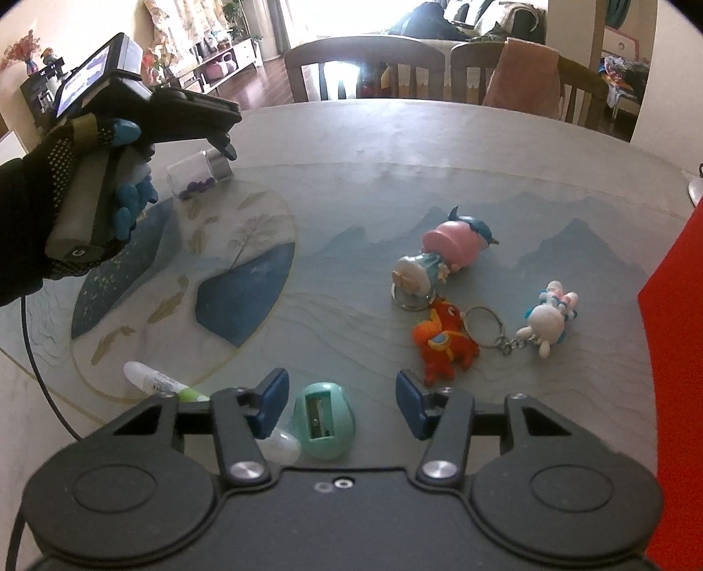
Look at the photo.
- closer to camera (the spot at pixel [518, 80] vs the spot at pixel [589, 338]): The spot at pixel [589, 338].
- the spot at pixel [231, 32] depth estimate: 110.3in.
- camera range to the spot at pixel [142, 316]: 8.8in.
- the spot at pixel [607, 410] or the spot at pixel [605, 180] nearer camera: The spot at pixel [607, 410].
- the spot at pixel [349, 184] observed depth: 11.0in.
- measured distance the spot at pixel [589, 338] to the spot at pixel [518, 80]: 30.1in.
